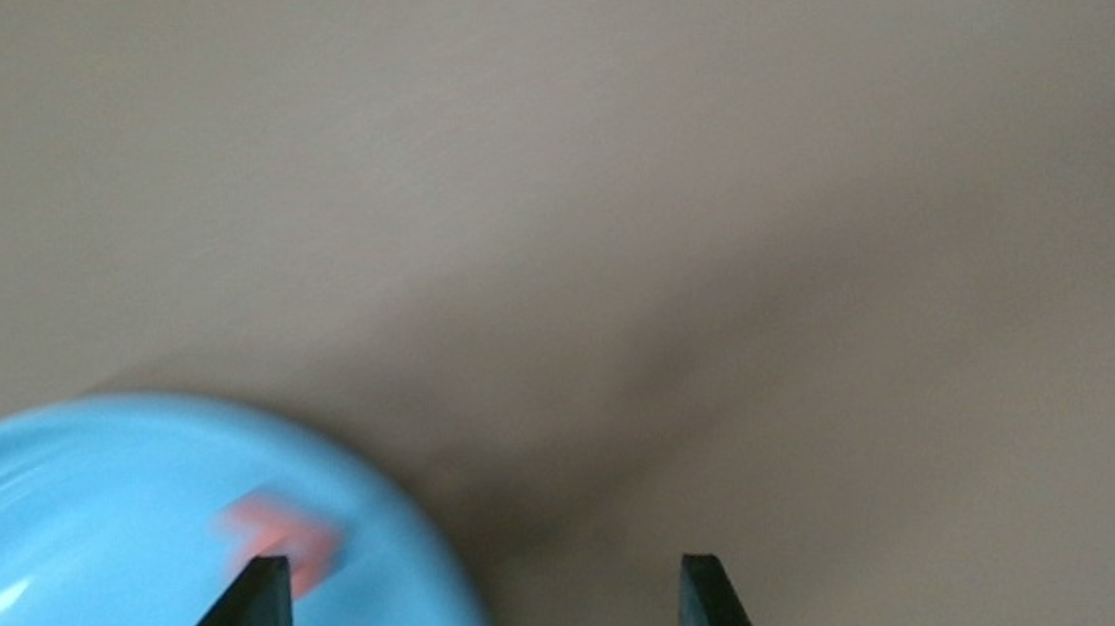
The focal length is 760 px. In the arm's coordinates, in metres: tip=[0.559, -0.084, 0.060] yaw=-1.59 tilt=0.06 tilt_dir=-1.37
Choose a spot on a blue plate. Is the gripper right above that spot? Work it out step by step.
Blue plate: at (67, 543)
Going straight down, the gripper lands at: (488, 474)
Gap right in the picture ≈ -0.126 m
Gap up in the picture ≈ -0.013 m
Picture right, in the arm's axes = (cos(yaw), sin(yaw)) = (cos(-1.59), sin(-1.59)) = (-0.019, -1.000)
Picture up, in the arm's axes = (-sin(yaw), cos(yaw)) = (1.000, -0.019)
Move = gap right × picture right + gap up × picture up = -0.126 × (-0.019, -1.000) + (-0.013) × (1.000, -0.019) = (-0.011, 0.126) m
New position = tip + move = (0.559, -0.084) + (-0.011, 0.126) = (0.548, 0.042) m
Distance to move = √((-0.011)² + 0.126²) = 0.126 m
Lined up (within 0.02 m)? 0.126 ≥ 0.02, so no
